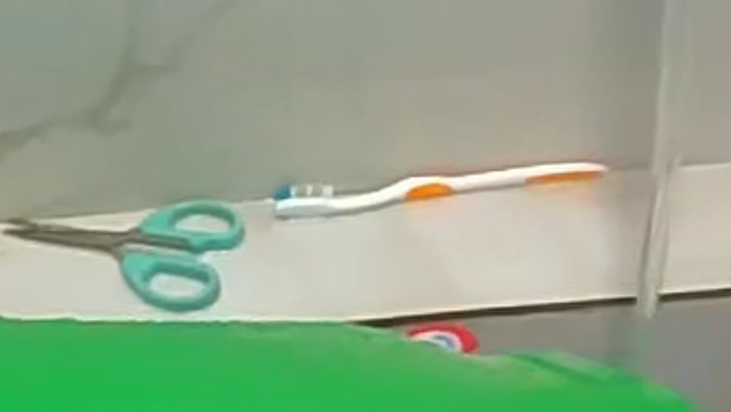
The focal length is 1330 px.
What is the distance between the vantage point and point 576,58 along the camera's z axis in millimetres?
672

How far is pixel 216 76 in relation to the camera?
647 mm

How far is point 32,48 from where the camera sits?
2.075ft

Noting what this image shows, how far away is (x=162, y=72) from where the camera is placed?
0.644 metres

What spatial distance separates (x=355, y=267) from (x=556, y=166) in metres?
0.121

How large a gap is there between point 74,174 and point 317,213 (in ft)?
0.419

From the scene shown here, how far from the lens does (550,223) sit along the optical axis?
2.299 ft

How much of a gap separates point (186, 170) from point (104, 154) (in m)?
0.042

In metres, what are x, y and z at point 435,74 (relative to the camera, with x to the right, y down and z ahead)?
(0.035, -0.066, 0.666)

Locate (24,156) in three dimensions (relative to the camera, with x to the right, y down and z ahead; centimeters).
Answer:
(-17.4, -2.5, 68.2)

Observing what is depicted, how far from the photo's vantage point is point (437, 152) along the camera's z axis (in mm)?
701

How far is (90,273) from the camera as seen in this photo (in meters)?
0.680

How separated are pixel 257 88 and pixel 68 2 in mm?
101

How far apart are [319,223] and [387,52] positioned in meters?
0.104

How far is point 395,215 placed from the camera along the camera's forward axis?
705mm

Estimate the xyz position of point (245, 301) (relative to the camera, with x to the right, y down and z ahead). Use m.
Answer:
(-0.061, 0.049, 0.678)

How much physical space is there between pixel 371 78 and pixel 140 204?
0.143 metres

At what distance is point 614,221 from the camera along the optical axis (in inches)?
27.42

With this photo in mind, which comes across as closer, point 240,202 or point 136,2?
point 136,2

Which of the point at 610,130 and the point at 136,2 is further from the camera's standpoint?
the point at 610,130
